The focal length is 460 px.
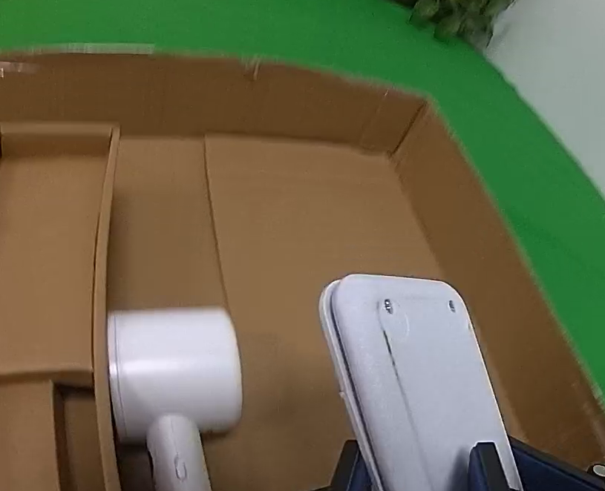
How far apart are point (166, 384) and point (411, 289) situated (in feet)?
0.347

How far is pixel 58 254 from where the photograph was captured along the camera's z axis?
0.193 m

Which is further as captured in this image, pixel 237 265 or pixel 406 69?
pixel 406 69

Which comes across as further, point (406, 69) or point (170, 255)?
point (406, 69)

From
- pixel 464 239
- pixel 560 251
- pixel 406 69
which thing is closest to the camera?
pixel 464 239

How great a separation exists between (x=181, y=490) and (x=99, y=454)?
5.4 cm

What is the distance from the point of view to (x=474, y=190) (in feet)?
1.021

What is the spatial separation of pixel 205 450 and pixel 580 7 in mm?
875

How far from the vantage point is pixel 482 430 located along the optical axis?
0.109 m

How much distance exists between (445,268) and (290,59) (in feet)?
1.067

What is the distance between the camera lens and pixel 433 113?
0.360m

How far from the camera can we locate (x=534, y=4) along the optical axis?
734 millimetres

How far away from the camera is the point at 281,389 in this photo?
23.6 cm

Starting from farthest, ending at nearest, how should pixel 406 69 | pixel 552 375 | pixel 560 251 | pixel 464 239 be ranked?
pixel 406 69 → pixel 560 251 → pixel 464 239 → pixel 552 375

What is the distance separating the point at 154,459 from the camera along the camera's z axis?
16.2cm

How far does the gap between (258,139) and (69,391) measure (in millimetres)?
241

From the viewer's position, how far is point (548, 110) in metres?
0.719

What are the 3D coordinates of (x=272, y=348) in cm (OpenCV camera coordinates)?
(-1.7, 5.7, 25.0)

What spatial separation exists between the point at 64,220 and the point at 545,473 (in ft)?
0.747

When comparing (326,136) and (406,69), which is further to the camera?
(406,69)

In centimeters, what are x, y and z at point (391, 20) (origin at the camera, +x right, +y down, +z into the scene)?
(13.9, -42.8, 77.0)

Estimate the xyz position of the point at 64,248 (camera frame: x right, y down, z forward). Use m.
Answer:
(-0.114, -0.004, 0.196)

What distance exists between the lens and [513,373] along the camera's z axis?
0.868 ft
